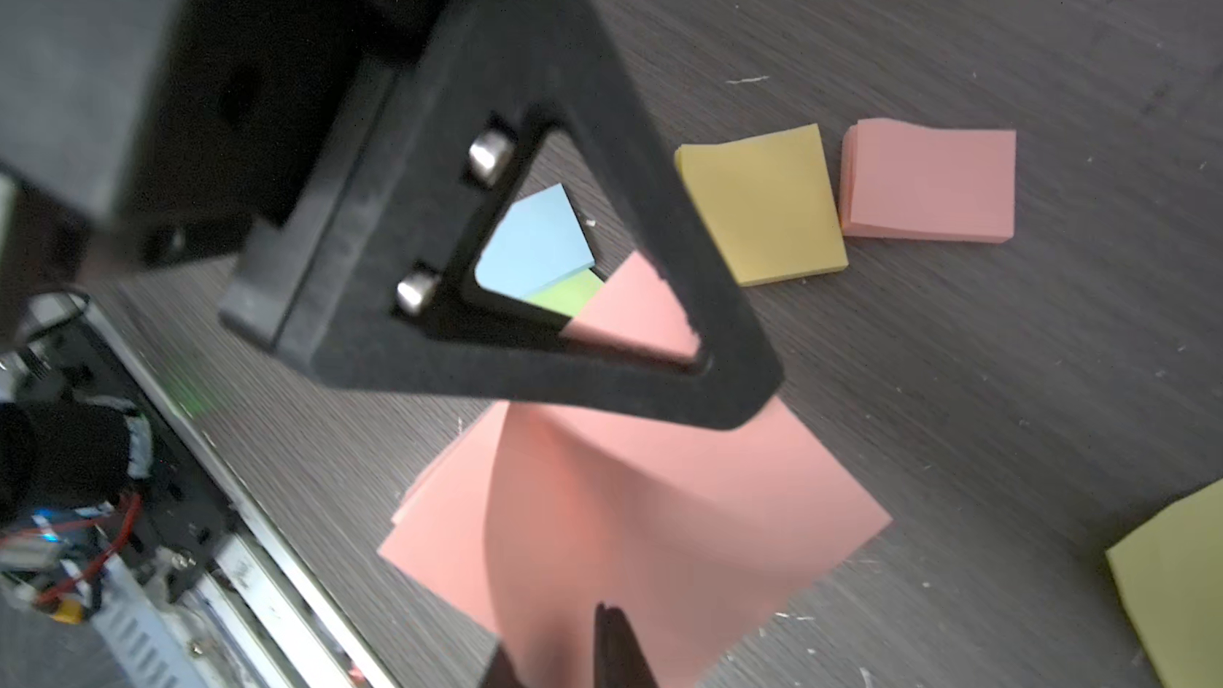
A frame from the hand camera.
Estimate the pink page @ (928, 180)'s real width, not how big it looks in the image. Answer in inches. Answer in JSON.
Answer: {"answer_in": 2.0}
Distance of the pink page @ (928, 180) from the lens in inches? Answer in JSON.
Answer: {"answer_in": 9.4}
